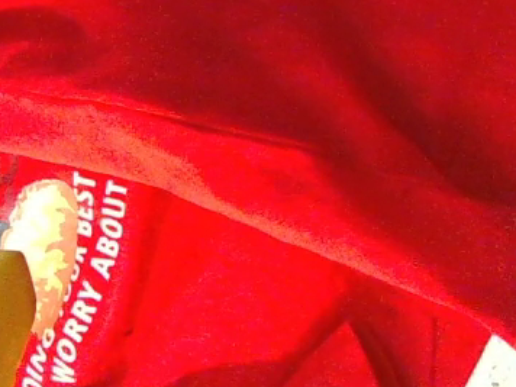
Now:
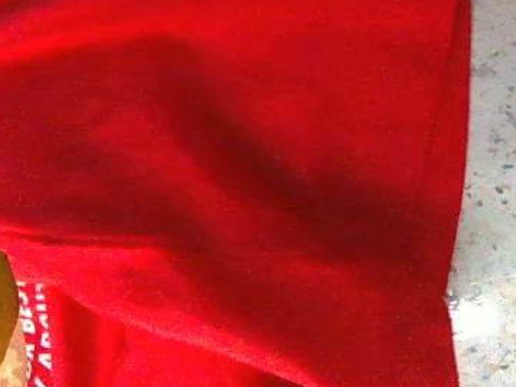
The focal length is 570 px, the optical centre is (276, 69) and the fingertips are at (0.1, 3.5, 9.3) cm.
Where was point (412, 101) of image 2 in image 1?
out of view
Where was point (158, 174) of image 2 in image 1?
[304, 87]
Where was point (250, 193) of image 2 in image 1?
[389, 122]
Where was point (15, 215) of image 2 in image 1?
[149, 97]
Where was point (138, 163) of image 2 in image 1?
[282, 73]
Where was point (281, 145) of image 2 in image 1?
[416, 86]
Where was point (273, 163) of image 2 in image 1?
[406, 100]
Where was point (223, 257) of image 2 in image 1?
[368, 174]
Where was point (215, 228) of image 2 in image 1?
[360, 146]
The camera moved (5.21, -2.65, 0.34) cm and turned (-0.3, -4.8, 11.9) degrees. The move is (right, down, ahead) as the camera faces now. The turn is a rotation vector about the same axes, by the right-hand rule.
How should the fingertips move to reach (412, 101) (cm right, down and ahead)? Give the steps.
In image 1: out of view, so can't triangulate
Estimated depth ~ 15.1 cm
Right of the camera = (x - centre x) * depth / focal length = (412 - 276) * 15.1 / 570 = 3.6 cm
Down from the camera = (y - centre y) * depth / focal length = (101 - 69) * 15.1 / 570 = 0.8 cm
From the fingertips = (right, down, depth) - fingertips = (3.6, 0.8, 15.1) - (0.1, 3.5, 9.3) = (3.5, -2.7, 5.8) cm
Would closing now pinch that exact spot? no
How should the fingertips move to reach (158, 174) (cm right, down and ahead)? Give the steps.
In image 1: (304, 87)
Lens distortion: small
Corrected for the turn = (304, 87) rotated by (0.3, 4.8, -11.9) degrees = (355, 73)
Parallax in x = 355 - 158 = 197 px
Pixels from centre = 355 - 276 = 79 px
Depth = (focal length * move right - pixels from centre * move ahead) / parallax = (570 * 5.21 - 79 * 0.34) / 197 = (2969.7 - 26.86) / 197 = 2942.84 / 197 = 14.9 cm
Right of the camera = (x - centre x) * depth / focal length = (158 - 276) * 14.9 / 570 = -3.1 cm
Down from the camera = (y - centre y) * depth / focal length = (174 - 69) * 14.9 / 570 = 2.7 cm
From the fingertips = (right, down, depth) - fingertips = (-3.1, 2.7, 14.9) - (0.1, 3.5, 9.3) = (-3.2, -0.8, 5.6) cm
Would closing now pinch that exact spot? no
